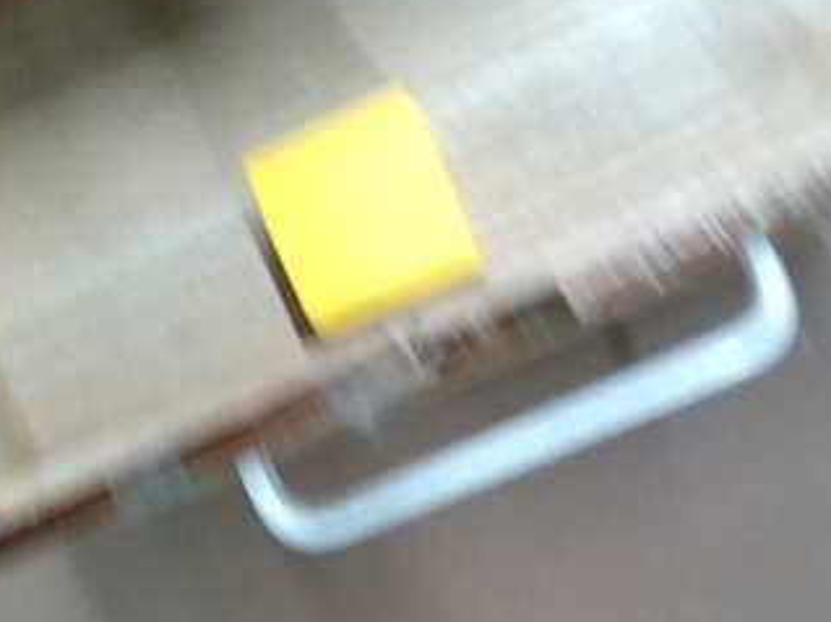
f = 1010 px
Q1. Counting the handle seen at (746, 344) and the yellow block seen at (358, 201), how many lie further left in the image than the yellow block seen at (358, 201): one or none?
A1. none

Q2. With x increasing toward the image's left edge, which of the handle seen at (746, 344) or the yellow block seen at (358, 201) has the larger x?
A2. the yellow block

